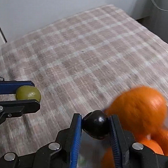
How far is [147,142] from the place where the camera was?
14.3 centimetres

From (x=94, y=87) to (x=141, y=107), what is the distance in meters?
0.131

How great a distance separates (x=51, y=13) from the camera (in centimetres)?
37.9

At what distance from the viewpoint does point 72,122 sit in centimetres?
10.7

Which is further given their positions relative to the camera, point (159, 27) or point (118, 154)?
point (159, 27)

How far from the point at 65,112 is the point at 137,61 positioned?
6.92 inches

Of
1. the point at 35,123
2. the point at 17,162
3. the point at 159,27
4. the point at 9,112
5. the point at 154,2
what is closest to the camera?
the point at 17,162

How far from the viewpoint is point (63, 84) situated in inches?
10.41

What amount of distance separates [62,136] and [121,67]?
0.216 metres

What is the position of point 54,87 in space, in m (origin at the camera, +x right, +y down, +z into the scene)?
(-0.053, 0.007, 0.261)

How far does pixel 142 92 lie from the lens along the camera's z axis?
147 millimetres

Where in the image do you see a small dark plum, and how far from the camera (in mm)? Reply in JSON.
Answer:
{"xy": [95, 124], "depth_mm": 114}

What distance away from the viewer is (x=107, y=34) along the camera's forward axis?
0.336 m

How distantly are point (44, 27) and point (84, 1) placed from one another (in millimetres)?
147

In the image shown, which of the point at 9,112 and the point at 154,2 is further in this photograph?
the point at 154,2

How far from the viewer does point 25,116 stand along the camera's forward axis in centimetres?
23.0

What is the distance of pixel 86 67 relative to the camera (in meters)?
0.285

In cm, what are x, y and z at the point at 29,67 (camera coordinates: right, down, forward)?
(-11.6, -3.3, 29.2)
